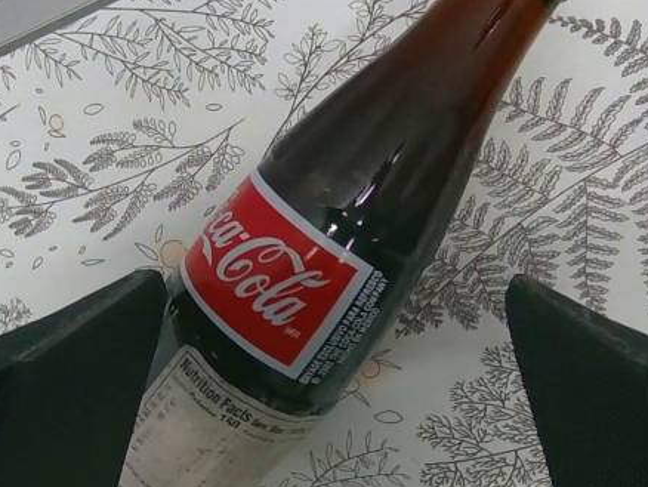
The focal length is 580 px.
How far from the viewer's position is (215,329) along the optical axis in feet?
0.475

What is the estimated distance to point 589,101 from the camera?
0.174m

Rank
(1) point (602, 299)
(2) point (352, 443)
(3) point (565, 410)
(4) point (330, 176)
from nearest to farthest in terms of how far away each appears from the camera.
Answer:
(3) point (565, 410) < (4) point (330, 176) < (1) point (602, 299) < (2) point (352, 443)

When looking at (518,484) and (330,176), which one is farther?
(518,484)

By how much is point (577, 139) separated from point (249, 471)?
0.136 m

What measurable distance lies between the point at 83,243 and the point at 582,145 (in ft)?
0.582

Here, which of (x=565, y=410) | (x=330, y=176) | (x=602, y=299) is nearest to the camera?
(x=565, y=410)

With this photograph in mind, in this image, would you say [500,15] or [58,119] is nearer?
[500,15]

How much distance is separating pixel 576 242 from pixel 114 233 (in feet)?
0.524

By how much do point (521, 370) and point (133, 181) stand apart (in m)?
0.147

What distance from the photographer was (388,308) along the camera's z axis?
0.149m

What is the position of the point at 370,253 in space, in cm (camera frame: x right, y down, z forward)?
(1.1, 0.2, 14.0)

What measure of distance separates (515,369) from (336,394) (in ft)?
0.214

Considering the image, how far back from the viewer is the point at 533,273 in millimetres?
183

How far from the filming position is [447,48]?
0.143 m

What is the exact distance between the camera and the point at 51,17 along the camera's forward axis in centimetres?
21.6

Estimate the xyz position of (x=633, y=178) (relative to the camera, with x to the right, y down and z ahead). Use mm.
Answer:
(95, -20, 173)

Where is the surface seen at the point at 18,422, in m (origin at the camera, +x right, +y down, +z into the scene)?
(-0.044, 0.026, 0.086)

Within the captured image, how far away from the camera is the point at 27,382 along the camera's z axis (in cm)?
8.8

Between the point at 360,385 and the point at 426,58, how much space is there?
0.363 ft

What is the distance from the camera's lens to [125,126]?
210 mm

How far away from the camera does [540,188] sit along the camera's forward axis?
18.0 centimetres

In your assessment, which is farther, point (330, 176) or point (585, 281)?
point (585, 281)
